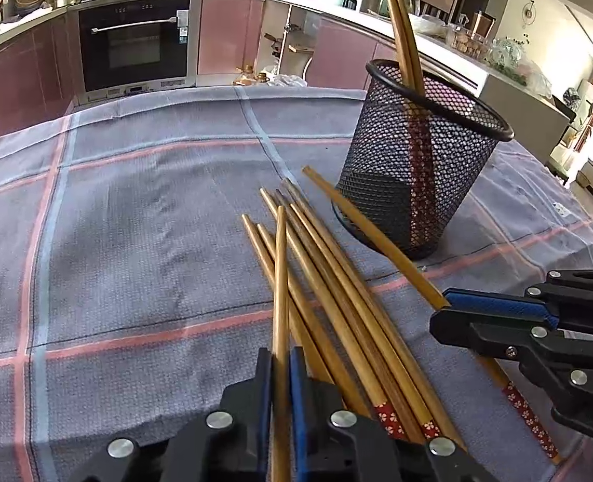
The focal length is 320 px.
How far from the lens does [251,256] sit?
17.0 centimetres

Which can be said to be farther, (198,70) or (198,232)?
(198,70)

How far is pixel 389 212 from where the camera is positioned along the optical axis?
17.7cm

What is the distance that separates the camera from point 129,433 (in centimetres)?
9.4

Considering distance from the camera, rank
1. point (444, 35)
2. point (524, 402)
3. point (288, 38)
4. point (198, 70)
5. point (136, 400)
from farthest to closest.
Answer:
point (198, 70) → point (288, 38) → point (444, 35) → point (524, 402) → point (136, 400)

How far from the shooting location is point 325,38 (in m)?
1.137

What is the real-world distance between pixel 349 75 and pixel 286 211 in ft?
3.493

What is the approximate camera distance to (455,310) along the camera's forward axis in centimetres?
12.1

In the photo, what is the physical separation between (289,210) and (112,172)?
0.420 feet

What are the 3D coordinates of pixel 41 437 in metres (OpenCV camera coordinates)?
(-0.102, 0.076, 0.079)

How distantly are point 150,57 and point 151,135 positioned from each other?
2.199m

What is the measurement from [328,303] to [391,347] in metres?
0.038

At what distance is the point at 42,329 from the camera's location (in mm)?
112

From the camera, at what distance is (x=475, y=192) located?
10.84 inches

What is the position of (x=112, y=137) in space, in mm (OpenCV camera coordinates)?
(-149, -90, 223)

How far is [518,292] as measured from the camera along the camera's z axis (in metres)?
0.190

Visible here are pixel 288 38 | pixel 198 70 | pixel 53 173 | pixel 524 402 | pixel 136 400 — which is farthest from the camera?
pixel 198 70

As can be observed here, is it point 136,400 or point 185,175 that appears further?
point 185,175

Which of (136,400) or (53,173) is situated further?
(53,173)

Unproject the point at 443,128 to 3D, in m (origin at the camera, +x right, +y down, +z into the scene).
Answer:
(0.069, -0.054, 0.133)

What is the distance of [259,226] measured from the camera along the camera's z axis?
18.5cm

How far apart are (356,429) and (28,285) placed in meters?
0.169

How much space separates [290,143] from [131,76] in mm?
2278
